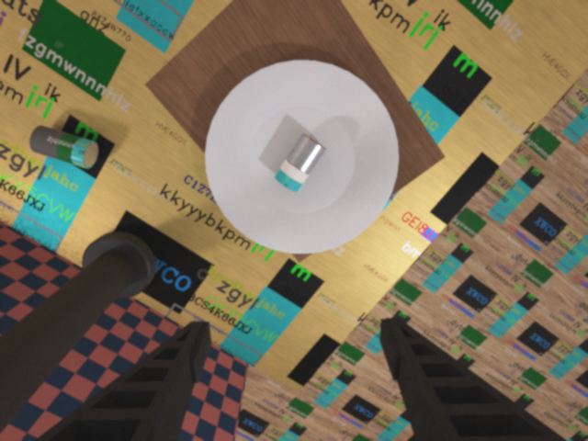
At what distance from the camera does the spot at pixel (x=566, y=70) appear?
About 416 millimetres.

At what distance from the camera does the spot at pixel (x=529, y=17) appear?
About 400 millimetres.

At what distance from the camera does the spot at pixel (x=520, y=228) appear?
About 1412 millimetres.

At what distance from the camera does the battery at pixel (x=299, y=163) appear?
About 414 millimetres.

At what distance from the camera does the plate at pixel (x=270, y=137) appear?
About 438 millimetres.

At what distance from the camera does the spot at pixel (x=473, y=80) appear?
About 420 millimetres.

